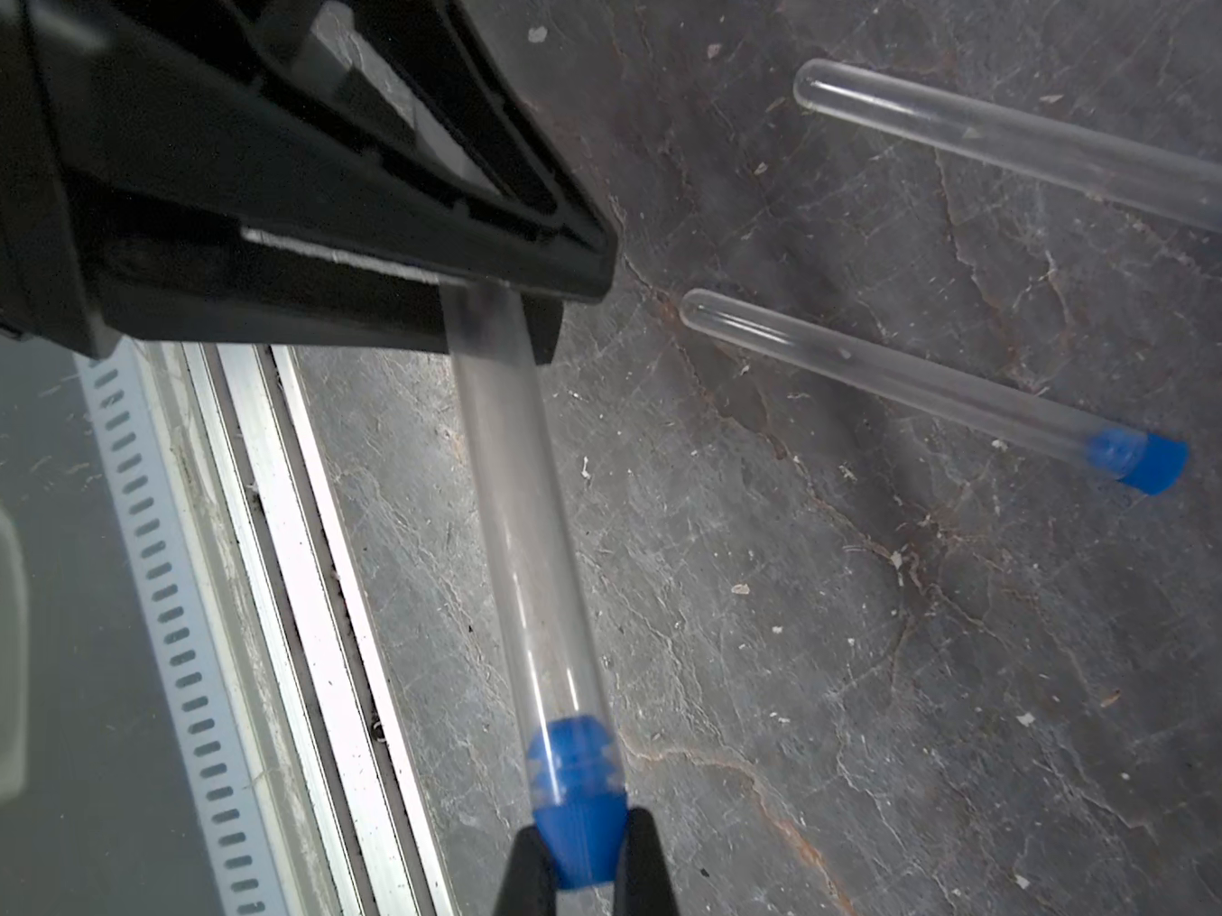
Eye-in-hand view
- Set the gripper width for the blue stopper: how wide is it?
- roughly 1.3 cm
